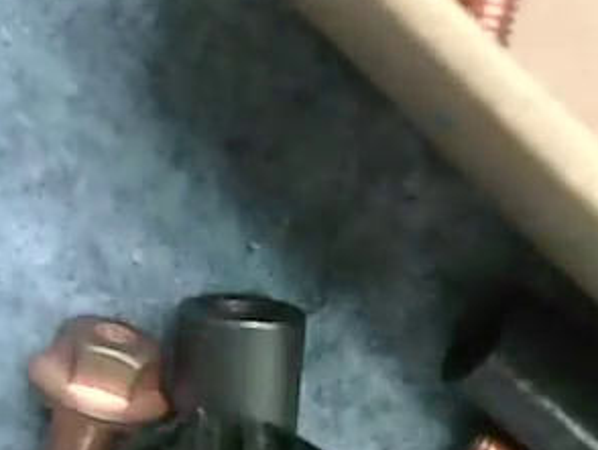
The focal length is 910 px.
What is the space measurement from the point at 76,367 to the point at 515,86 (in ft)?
0.234

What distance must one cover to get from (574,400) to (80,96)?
0.079 meters

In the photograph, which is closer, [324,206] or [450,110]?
[450,110]

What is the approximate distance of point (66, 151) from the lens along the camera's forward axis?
130 mm

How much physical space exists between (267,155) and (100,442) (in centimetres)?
4.7

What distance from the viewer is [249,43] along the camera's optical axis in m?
0.129

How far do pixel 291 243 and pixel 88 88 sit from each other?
0.036 meters

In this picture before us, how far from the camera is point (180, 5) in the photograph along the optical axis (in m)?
0.128

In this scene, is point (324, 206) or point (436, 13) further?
point (324, 206)

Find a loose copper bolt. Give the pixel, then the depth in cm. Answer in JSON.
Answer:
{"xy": [98, 373], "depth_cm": 12.2}

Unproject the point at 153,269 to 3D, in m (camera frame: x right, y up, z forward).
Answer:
(-0.021, -0.006, 0.132)

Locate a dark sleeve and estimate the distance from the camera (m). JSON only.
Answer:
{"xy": [238, 357], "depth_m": 0.113}

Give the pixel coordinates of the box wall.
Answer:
[438,100]

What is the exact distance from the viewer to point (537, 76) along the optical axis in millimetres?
129

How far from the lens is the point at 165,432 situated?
11.4 cm

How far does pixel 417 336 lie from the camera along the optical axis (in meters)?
0.135

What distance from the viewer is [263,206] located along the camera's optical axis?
0.132m

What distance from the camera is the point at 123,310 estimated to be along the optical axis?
0.436ft

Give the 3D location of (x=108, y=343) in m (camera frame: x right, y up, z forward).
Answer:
(-0.026, -0.016, 0.125)
